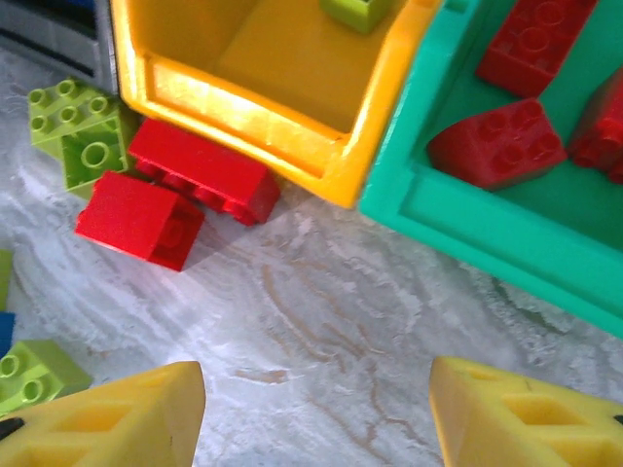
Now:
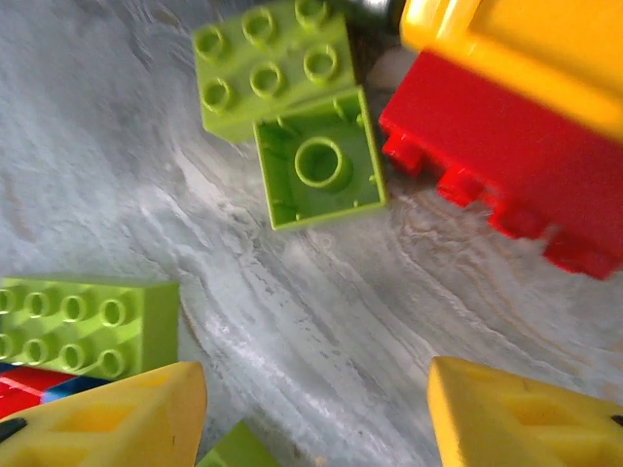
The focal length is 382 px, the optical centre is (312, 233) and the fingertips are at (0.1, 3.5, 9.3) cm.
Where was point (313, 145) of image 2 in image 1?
[92, 146]
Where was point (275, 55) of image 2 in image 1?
[75, 103]
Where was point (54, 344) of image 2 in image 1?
out of view
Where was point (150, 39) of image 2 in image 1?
[8, 103]
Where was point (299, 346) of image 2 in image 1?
[94, 278]
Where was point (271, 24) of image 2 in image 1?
[73, 87]
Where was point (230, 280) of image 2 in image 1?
[50, 244]
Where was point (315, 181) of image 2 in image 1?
[93, 164]
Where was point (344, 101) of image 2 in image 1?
[109, 122]
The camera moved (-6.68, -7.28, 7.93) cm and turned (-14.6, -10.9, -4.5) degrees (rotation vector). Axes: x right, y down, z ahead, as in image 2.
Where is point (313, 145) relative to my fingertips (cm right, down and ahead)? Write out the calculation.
Same point in image 1: (92, 146)
Lens distortion: small
With the camera's turn undone = (92, 146) rotated by (14.6, 10.9, 4.5) degrees = (175, 33)
Parallax in x = 175 − 313 = -138 px
Pixels from centre = 175 − 312 = -137 px
Depth = (focal length × move right − pixels from centre × move ahead) / parallax = (382 × (-6.68) − (-137) × 7.93) / (-138) = (-2551.76 − (-1086.41)) / (-138) = -1465.35 / (-138) = 10.6 cm
Right of the camera = (x − centre x) × depth / focal length = (313 − 312) × 10.6 / 382 = 0.0 cm
Down from the camera = (y − centre y) × depth / focal length = (145 − 233) × 10.6 / 382 = -2.4 cm
Offset = (right, down, depth) − fingertips = (0.0, -2.4, 10.6) − (0.1, 3.5, 9.3) = (-0.1, -5.9, 1.3) cm
Between the fingers? no
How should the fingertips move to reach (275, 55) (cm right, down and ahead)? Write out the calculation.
Same point in image 1: (75, 103)
Lens distortion: small
With the camera's turn undone = (75, 103) rotated by (14.6, 10.9, 4.5) degrees = (158, -16)
Parallax in x = 158 − 275 = -117 px
Pixels from centre = 158 − 312 = -154 px
Depth = (focal length × move right − pixels from centre × move ahead) / parallax = (382 × (-6.68) − (-154) × 7.93) / (-117) = (-2551.76 − (-1221.22)) / (-117) = -1330.54 / (-117) = 11.4 cm
Right of the camera = (x − centre x) × depth / focal length = (275 − 312) × 11.4 / 382 = -1.1 cm
Down from the camera = (y − centre y) × depth / focal length = (55 − 233) × 11.4 / 382 = -5.3 cm
Offset = (right, down, depth) − fingertips = (-1.1, -5.3, 11.4) − (0.1, 3.5, 9.3) = (-1.2, -8.8, 2.1) cm
Between the fingers? no
